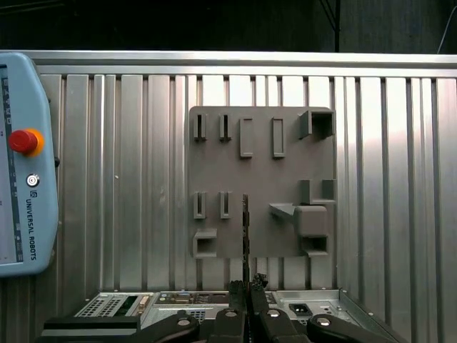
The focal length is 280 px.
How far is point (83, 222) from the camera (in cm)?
40.6
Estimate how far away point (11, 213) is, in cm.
37.0
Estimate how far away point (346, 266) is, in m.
0.41
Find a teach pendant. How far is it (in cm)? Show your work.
Position in the image: (22, 179)
Edge pixels: (29, 58), (29, 274)
Size in the image = 274 − 58 = 216 px
Physical size ≈ 28.4 cm
Depth = focal length × physical size ÷ size in the image = 280 × 28.4 ÷ 216 = 36.8 cm
